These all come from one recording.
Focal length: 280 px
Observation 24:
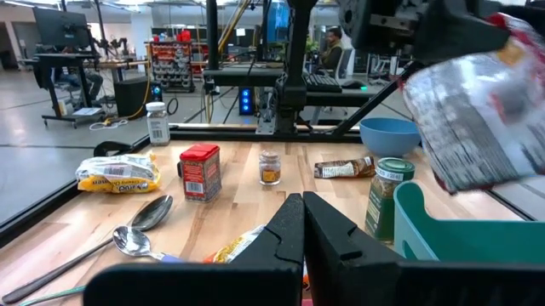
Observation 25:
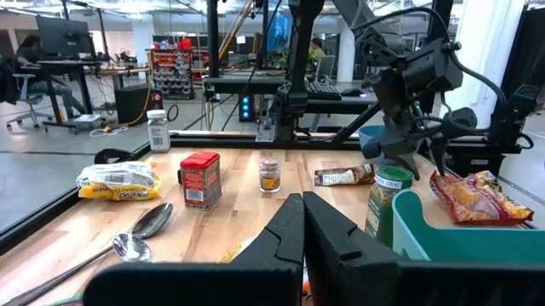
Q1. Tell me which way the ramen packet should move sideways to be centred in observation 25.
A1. right

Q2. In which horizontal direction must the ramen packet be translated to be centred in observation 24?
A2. left

